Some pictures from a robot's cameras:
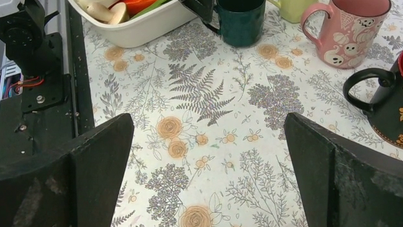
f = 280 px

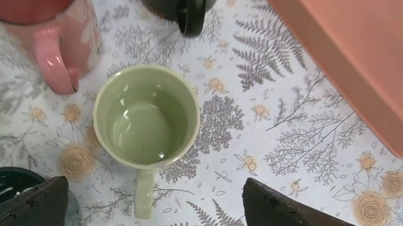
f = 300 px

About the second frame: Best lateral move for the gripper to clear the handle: right.
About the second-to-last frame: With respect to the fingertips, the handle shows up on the right side of the frame.
